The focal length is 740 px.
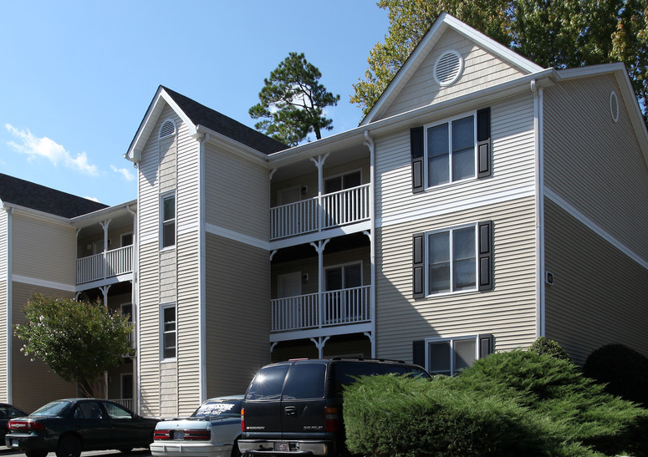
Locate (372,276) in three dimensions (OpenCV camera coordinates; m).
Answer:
(1.36, 1.35, 20.80)

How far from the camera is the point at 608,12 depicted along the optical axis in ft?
111

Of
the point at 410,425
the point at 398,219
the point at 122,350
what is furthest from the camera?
the point at 122,350

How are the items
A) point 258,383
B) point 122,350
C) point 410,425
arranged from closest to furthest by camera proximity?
point 410,425
point 258,383
point 122,350

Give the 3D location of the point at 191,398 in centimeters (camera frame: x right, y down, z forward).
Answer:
(-391, 505, 2166)

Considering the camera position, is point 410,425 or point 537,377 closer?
point 410,425

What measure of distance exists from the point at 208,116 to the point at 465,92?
8822 mm

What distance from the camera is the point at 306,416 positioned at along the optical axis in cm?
1151

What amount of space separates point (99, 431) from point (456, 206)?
34.5ft

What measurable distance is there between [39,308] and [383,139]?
42.8 feet

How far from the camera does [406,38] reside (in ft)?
124

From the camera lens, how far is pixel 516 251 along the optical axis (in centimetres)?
1808

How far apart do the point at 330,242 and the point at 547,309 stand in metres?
7.64

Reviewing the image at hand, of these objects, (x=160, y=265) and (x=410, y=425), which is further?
(x=160, y=265)

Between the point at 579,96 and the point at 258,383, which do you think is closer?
the point at 258,383

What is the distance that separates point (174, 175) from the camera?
23562mm

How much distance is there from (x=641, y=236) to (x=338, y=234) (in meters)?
11.1

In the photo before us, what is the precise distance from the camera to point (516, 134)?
18.5 meters

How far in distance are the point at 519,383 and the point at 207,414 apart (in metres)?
5.97

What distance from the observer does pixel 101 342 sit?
24.6 metres

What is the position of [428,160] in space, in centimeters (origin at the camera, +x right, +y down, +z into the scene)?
(284, -184, 2016)

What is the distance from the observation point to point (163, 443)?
45.2 ft

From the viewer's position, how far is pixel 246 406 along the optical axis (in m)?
12.3
